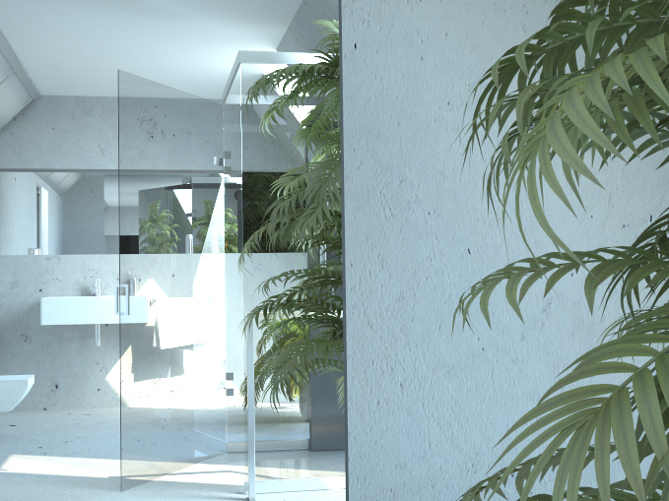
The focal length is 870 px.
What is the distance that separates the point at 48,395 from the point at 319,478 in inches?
24.1

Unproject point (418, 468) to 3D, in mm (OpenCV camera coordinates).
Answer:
(187, 487, 1959)

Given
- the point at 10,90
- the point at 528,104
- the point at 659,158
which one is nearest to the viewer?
the point at 528,104

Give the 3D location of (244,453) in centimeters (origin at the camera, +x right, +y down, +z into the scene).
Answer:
(-20, 44, 190)

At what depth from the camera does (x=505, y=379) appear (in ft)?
6.59

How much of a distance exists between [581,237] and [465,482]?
0.63 meters

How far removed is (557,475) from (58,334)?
4.39 feet

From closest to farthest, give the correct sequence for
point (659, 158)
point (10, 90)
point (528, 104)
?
point (528, 104) → point (10, 90) → point (659, 158)

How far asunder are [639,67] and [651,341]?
0.81ft

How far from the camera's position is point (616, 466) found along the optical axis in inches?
81.0

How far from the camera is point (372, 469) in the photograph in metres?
1.94

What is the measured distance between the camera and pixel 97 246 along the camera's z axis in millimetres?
1848

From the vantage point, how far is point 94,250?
72.7 inches

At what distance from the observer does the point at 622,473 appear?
2.06 meters

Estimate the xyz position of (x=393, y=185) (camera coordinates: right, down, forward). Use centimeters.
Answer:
(13, -15, 197)

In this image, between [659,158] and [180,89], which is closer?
[180,89]

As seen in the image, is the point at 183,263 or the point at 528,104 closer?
the point at 528,104

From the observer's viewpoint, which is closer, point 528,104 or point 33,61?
point 528,104

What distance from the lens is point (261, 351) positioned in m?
1.91

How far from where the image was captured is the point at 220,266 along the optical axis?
190 centimetres

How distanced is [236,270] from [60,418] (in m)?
0.49

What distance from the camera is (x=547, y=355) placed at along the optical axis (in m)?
2.03

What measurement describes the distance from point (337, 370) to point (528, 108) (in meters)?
0.99
